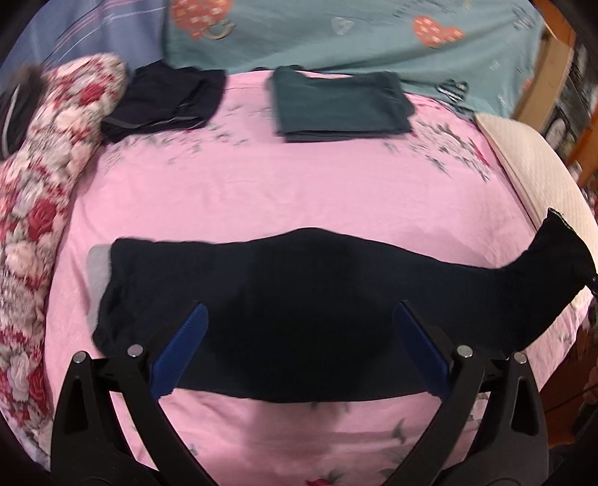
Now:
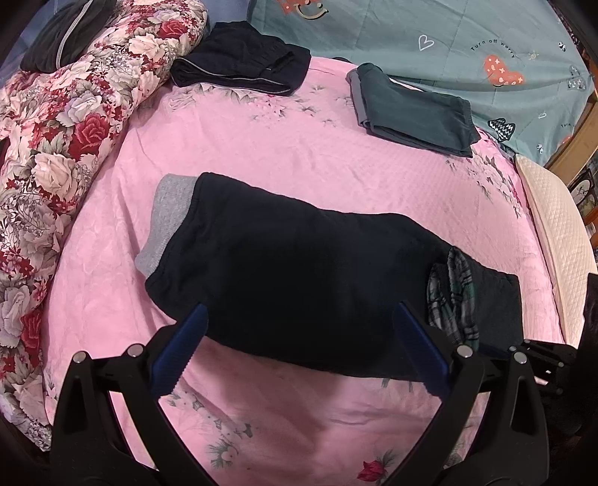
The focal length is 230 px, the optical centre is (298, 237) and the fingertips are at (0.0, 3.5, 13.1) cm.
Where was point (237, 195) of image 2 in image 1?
[142, 252]
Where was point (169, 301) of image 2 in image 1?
[108, 350]
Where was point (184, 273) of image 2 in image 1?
[114, 327]
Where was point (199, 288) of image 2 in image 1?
[126, 338]
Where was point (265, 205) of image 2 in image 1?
[168, 255]
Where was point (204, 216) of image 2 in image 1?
[119, 278]
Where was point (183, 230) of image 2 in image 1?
[107, 292]
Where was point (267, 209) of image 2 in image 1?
[169, 258]
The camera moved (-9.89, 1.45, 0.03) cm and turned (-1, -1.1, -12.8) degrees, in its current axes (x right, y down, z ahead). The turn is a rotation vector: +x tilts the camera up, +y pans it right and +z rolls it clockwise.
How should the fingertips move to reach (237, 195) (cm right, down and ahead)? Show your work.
Match in image 1: (142, 252)
Lens distortion: too large to triangulate
Estimated depth: about 19.4 cm
Right of the camera: about -5.3 cm
Down from the camera: about -3.7 cm
From the fingertips = (right, down, depth) - fingertips = (-5.3, -3.7, 19.4) - (0.0, 3.5, 13.1) = (-5.3, -7.2, 6.3) cm
If I closed now, would that point be between the fingertips? no
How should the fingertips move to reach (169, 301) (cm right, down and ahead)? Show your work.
Match in image 1: (108, 350)
Lens distortion: too large to triangulate
Estimated depth: about 14.5 cm
Right of the camera: about -9.5 cm
Down from the camera: about 4.6 cm
From the fingertips = (right, down, depth) - fingertips = (-9.5, 4.6, 14.5) - (0.0, 3.5, 13.1) = (-9.5, 1.1, 1.4) cm
If I closed now, would that point be between the fingertips? no
